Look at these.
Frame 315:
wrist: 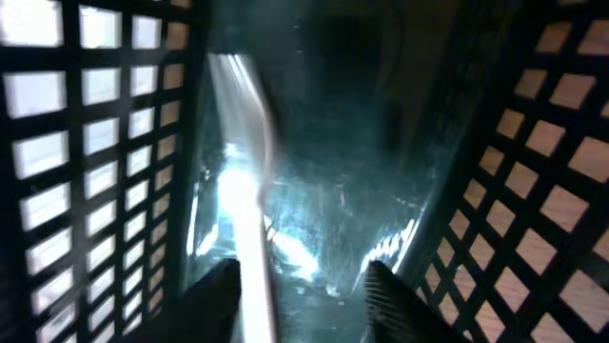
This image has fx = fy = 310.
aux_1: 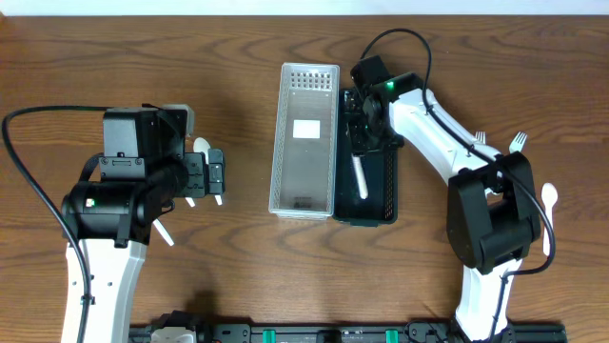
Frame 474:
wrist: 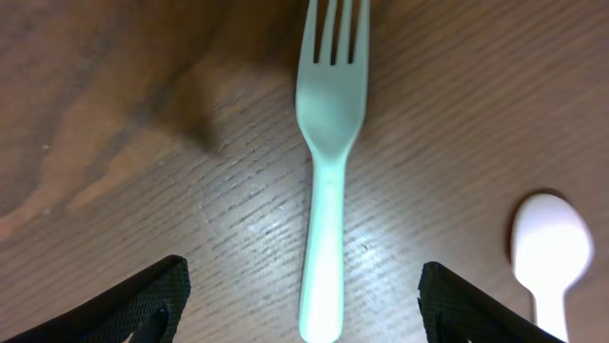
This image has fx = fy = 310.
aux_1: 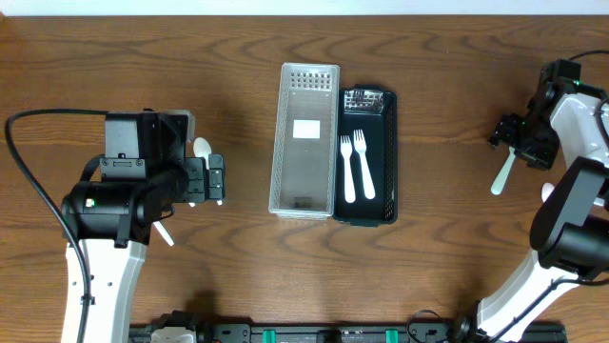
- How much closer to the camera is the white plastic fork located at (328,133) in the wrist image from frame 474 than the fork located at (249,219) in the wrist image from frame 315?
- 3.0 centimetres.
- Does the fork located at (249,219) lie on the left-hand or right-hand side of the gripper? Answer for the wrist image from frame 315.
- Left.
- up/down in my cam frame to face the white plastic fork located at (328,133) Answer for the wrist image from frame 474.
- Up.
